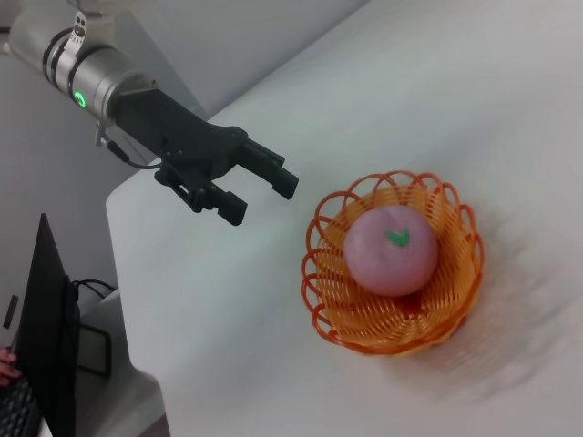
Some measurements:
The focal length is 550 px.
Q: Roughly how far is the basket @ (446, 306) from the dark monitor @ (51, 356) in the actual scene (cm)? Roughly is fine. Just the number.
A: 65
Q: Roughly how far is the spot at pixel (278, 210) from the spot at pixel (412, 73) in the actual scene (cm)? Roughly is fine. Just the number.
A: 23
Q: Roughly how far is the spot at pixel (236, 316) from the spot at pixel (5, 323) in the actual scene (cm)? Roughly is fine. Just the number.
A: 136
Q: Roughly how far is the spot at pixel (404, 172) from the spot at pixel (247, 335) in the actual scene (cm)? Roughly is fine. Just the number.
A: 19
